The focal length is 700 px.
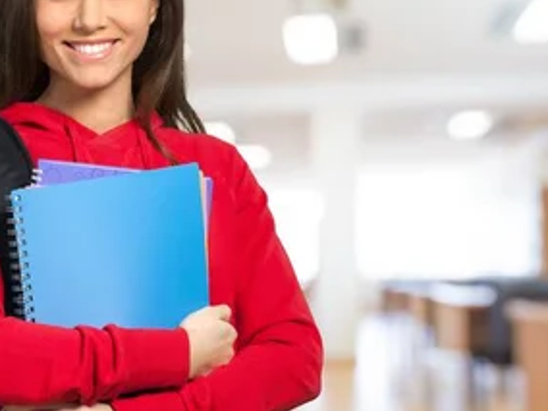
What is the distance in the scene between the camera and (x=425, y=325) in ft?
13.6

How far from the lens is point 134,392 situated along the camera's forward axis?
0.58m

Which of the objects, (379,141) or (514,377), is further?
(379,141)

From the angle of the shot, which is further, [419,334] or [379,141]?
[379,141]

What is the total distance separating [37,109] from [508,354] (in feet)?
9.65

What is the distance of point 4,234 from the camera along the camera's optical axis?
2.00 feet

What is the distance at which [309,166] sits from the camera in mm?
1180

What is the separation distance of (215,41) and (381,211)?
7.29 m

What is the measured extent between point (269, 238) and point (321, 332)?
0.11 metres

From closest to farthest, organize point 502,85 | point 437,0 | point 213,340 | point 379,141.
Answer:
1. point 213,340
2. point 437,0
3. point 502,85
4. point 379,141

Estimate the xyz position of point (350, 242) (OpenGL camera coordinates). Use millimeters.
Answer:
(717, -349, -6496)

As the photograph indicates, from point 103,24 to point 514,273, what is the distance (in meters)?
9.73

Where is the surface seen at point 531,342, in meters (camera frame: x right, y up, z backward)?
(0.87, -0.46, -2.31)

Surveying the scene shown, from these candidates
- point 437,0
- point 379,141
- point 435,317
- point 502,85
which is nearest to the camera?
point 435,317

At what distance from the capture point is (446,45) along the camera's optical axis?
17.7 ft

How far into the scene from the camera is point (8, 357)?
53cm

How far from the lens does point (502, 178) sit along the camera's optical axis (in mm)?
10398

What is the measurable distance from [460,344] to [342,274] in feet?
9.70

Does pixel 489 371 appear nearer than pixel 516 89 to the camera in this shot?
Yes

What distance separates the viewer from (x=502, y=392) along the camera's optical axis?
428 centimetres

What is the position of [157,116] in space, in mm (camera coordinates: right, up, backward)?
(-122, 92, -738)

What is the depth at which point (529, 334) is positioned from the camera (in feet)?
7.69

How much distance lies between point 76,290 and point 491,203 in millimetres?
10690
